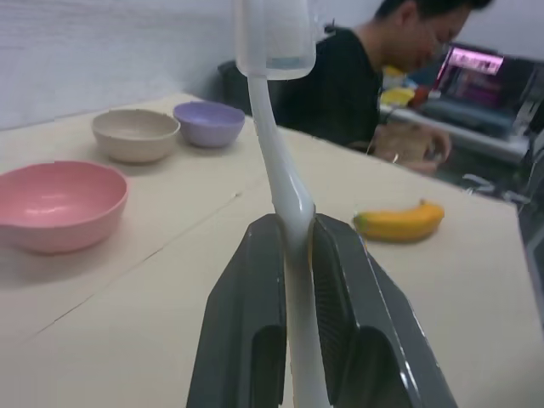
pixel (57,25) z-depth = 54.5 centimetres
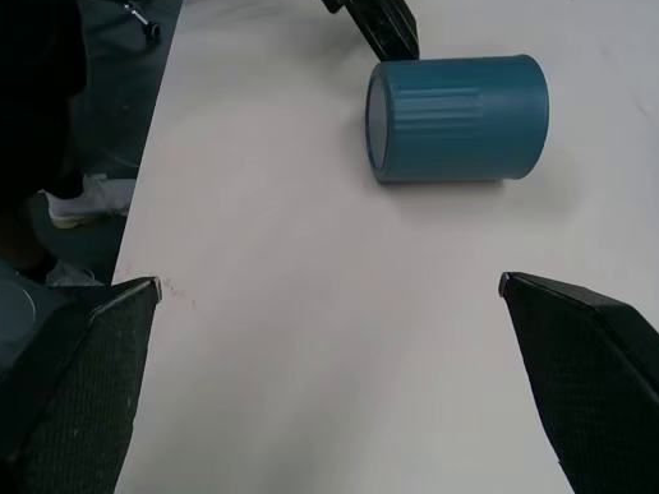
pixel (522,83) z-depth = 28.9 centimetres
